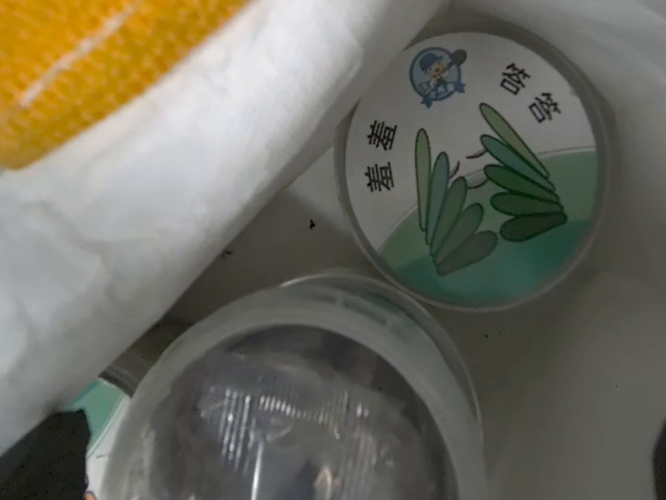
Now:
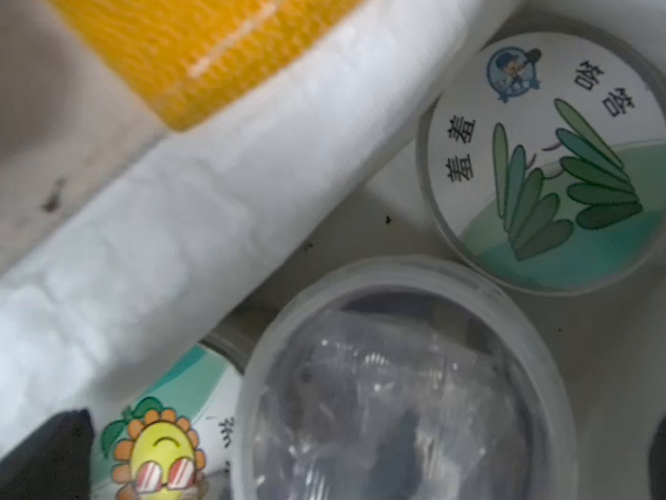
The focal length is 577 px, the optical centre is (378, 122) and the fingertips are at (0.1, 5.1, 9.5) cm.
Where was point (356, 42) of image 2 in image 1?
[225, 65]
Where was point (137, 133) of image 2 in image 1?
out of view
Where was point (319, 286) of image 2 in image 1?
[211, 322]
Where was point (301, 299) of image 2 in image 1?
[191, 336]
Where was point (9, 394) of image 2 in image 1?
out of view
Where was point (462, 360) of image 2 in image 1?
[366, 403]
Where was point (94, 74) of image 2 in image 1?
out of view
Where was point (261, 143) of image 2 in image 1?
[116, 183]
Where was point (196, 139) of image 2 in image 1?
[36, 177]
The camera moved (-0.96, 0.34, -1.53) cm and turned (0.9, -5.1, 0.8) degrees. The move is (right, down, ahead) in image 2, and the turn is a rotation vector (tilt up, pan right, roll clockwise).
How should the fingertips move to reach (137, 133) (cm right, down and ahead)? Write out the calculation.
Match in image 1: out of view, so can't triangulate
Depth ≈ 8.0 cm
Right of the camera = (x - centre x) · depth / focal length = (137 - 378) · 8.0 / 577 = -3.3 cm
Down from the camera = (y - centre y) · depth / focal length = (133 - 122) · 8.0 / 577 = 0.2 cm
Offset = (right, down, depth) - fingertips = (-3.3, 0.2, 8.0) - (0.1, 5.1, 9.5) = (-3.4, -4.9, -1.5) cm
Between the fingers? no
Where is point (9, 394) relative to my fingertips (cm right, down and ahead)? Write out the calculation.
Match in image 1: out of view, so can't triangulate
Depth ≈ 9.0 cm
Right of the camera ≈ -5.8 cm
Down from the camera ≈ 4.0 cm
Offset = (right, down, depth) - fingertips = (-5.8, 4.0, 9.0) - (0.1, 5.1, 9.5) = (-5.9, -1.1, -0.5) cm
Between the fingers? no
